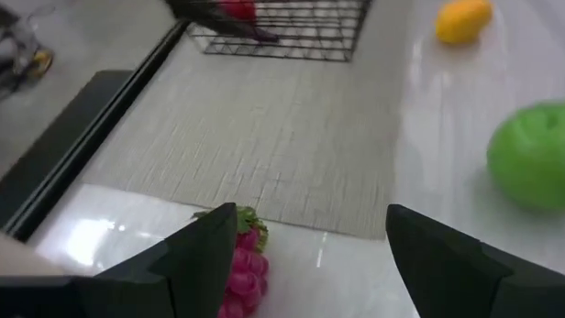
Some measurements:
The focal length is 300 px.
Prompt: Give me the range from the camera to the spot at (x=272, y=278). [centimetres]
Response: 25.8 centimetres.

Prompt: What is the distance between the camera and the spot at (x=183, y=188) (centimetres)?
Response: 33.3 centimetres.

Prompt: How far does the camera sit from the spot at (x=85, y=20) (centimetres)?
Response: 262.8 centimetres.

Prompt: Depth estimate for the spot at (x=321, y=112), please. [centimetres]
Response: 36.2 centimetres.

